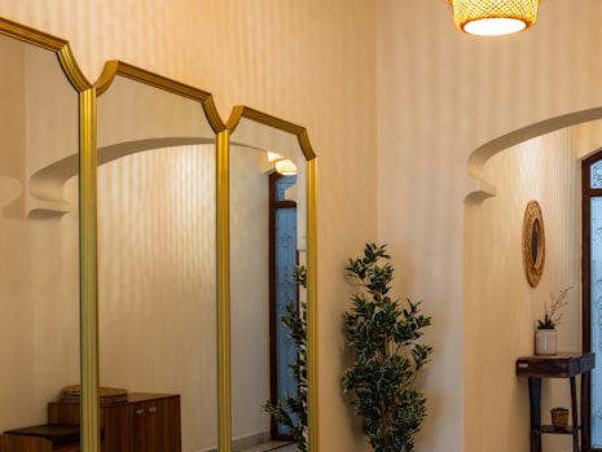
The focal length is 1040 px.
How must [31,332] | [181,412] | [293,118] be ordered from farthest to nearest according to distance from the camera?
[293,118], [181,412], [31,332]

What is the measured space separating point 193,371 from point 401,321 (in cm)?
181

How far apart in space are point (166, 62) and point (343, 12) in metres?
1.85

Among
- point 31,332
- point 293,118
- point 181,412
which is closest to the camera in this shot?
point 31,332

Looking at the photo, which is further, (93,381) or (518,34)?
(518,34)

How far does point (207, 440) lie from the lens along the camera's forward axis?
431 cm

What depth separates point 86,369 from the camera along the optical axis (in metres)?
3.60

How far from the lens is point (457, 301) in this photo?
5.88 m

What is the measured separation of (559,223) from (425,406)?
10.3ft

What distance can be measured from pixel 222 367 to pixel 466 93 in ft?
7.90

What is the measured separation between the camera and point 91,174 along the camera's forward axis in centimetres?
365

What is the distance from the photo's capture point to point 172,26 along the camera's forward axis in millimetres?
4250

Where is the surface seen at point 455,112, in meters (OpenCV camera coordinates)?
(0.89, -0.66, 5.97)

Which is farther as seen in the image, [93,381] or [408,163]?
[408,163]

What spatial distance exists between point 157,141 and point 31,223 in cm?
82

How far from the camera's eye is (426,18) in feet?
19.9

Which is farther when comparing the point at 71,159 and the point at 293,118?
the point at 293,118

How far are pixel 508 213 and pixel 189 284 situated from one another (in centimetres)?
331

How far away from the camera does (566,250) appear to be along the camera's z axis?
8682mm

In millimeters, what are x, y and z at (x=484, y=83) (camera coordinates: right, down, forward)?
(1050, -813, 5906)

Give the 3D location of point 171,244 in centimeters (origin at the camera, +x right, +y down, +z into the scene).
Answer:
(-50, 7, 414)

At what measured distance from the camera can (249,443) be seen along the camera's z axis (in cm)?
464

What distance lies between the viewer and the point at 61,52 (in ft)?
11.7
